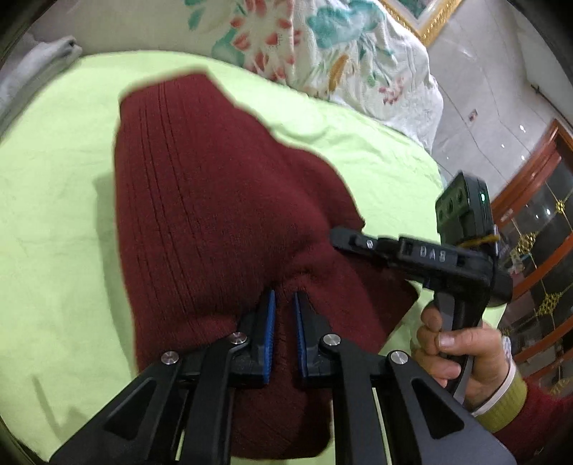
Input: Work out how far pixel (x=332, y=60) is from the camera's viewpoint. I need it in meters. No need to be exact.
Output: About 0.42 m.
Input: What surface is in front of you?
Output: A pale green sheet, apparently on a bed.
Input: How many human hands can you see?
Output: I can see one human hand.
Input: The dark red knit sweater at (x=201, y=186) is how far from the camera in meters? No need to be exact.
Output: Close to 0.10 m.
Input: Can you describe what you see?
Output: I see a dark red garment spread on a pale green sheet, with my gripper over its lower part and a person's hand holding another black gripper at its right side.
